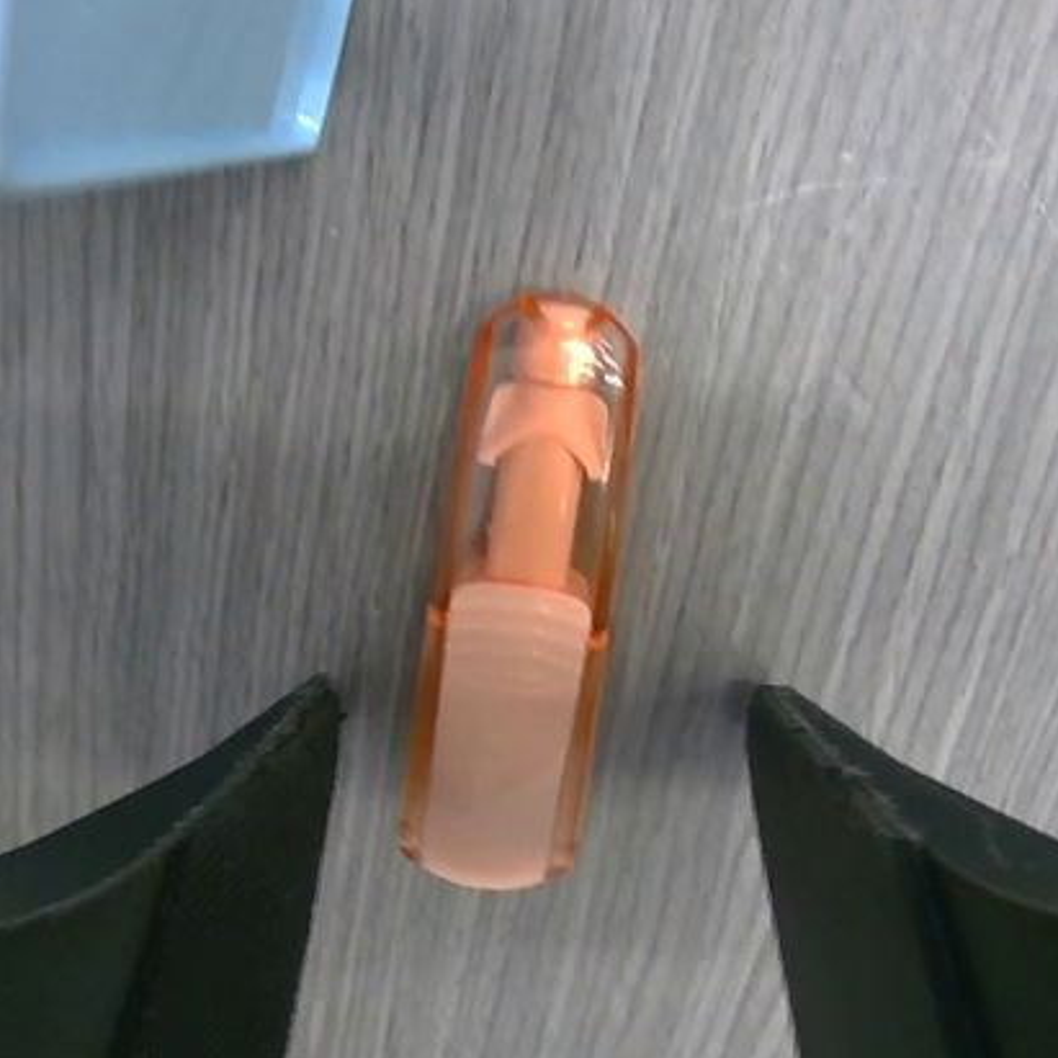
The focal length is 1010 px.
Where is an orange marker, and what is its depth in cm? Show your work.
Pixel: (513, 660)
Opposite edges: (483, 886), (563, 297)
Size in the image = √((563 − 483)² + (886 − 297)²) = 594 px
Real size ≈ 8.5 cm
Depth = focal length × real size / size in the image = 1010 × 8.5 / 594 = 14.5 cm
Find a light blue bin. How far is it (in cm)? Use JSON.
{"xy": [16, 73], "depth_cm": 5.7}
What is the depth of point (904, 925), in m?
0.086
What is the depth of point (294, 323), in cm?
13.3
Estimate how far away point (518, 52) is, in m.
0.121
